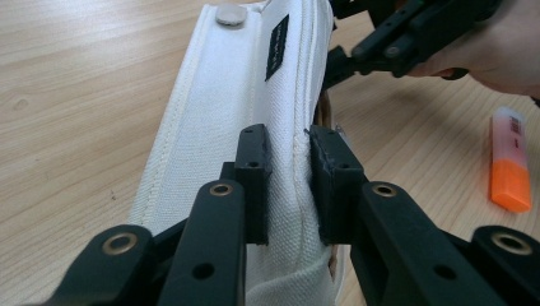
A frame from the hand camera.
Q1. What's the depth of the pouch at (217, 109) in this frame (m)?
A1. 0.20m

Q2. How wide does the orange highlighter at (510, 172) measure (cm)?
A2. 3cm

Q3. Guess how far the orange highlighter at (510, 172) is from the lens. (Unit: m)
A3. 0.22m

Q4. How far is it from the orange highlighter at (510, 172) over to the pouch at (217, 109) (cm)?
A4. 24cm

